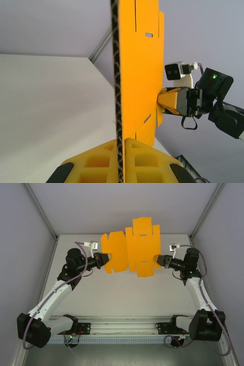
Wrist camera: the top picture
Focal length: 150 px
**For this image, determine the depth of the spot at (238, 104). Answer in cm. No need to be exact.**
It's about 63 centimetres away.

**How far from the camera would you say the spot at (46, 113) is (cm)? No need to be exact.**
Estimated at 45 centimetres.

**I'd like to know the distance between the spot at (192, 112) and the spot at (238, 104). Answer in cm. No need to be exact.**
Roughly 47 centimetres in a straight line.

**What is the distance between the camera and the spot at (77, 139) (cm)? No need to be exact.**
Depth: 46 centimetres.

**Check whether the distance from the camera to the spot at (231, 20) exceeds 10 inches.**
Yep

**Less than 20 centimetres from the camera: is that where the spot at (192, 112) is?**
Nope

